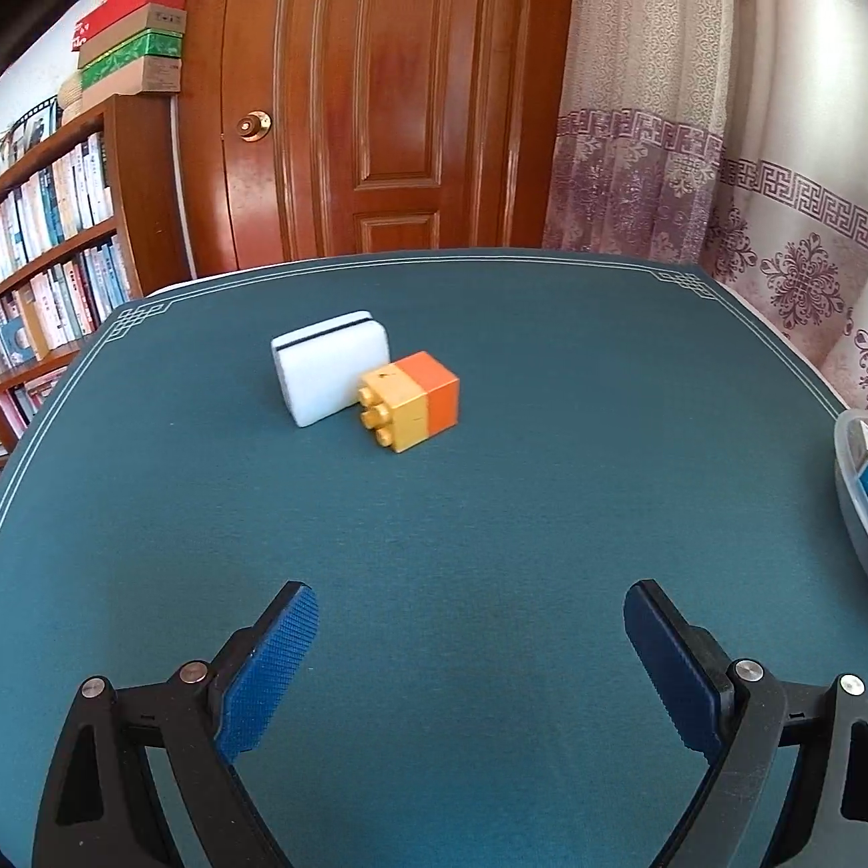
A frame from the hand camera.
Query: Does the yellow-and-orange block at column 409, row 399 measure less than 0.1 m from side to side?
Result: yep
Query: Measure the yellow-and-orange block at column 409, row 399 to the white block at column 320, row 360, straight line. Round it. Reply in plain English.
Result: I get 0.05 m.
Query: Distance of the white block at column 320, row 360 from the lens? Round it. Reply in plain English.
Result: 0.20 m, roughly.
